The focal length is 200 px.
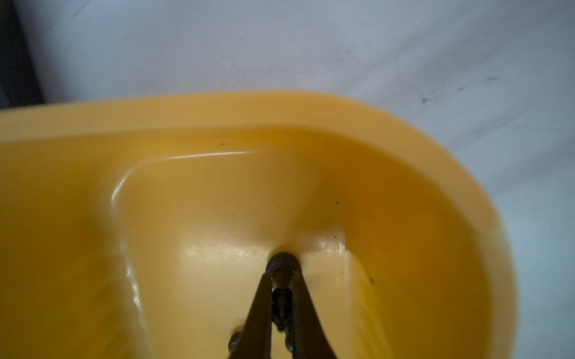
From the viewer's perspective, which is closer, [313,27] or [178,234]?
[313,27]

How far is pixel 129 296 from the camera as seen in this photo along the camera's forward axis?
0.12 m

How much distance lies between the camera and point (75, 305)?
99mm

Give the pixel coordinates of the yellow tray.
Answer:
(218, 118)

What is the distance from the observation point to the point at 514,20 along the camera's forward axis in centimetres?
8.5

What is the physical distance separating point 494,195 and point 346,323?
0.10 meters

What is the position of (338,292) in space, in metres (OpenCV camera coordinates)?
(0.033, 0.065, 0.114)

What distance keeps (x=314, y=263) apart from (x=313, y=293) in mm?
18

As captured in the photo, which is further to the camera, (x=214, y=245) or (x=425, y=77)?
(x=214, y=245)

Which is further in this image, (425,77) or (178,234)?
(178,234)

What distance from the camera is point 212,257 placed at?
11.4 cm

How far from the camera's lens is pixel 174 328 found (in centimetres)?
12.6

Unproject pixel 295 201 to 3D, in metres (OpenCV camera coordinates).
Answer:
(0.008, 0.015, 0.105)

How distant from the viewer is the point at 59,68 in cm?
10.1

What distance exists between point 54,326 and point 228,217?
8.7 cm

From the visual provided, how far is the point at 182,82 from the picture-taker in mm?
99

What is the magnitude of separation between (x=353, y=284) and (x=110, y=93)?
6.23 inches

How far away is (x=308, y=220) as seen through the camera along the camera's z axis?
10.6 cm
